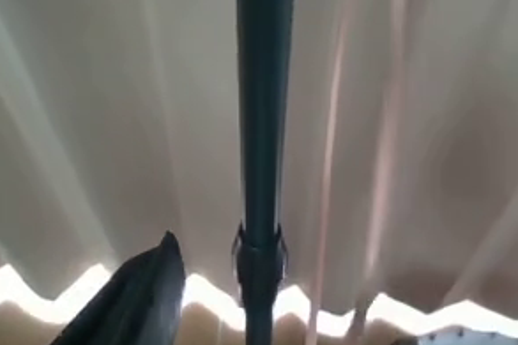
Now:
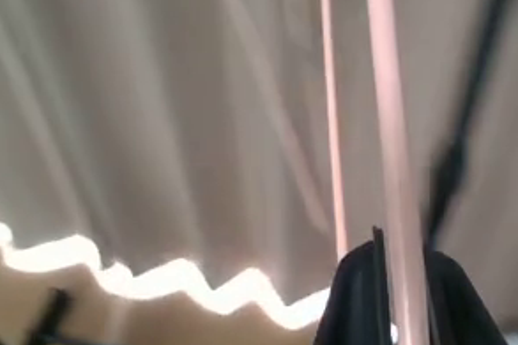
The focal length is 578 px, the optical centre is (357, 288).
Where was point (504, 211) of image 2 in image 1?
[372, 179]
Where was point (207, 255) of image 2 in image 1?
[27, 262]
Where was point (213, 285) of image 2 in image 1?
[44, 293]
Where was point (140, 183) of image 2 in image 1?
out of view
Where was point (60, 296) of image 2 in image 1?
out of view
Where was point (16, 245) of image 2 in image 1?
out of view
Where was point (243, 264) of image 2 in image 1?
[75, 265]
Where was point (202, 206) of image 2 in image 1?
out of view
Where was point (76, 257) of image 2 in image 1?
out of view
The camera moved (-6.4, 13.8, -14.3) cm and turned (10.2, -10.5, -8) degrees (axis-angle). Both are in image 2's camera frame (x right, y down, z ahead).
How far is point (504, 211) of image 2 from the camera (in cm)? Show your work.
In image 1: (372, 179)
Lens distortion: small
Corrected for the turn = (372, 179) rotated by (-10.2, 10.5, 8) degrees = (487, 292)
Disparity in y = 292 − 211 = 81 px
Pixels from centre = 292 − 288 = 4 px
Depth = (focal length × move down − pixels from centre × move ahead) ÷ disparity = (578 × 13.8 − 4 × (-14.3)) ÷ 81 = (7976.4 − (-57.2)) ÷ 81 = 8033.6 ÷ 81 = 99.2 cm
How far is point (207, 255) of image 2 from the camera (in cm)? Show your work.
In image 1: (27, 262)
Lens distortion: small
Corrected for the turn = (27, 262) rotated by (-10.2, 10.5, 8) degrees = (154, 328)
Disparity in y = 328 − 255 = 73 px
Pixels from centre = 328 − 288 = 40 px
Depth = (focal length × move down − pixels from centre × move ahead) ÷ disparity = (578 × 13.8 − 40 × (-14.3)) ÷ 73 = (7976.4 − (-572)) ÷ 73 = 8548.4 ÷ 73 = 117.1 cm
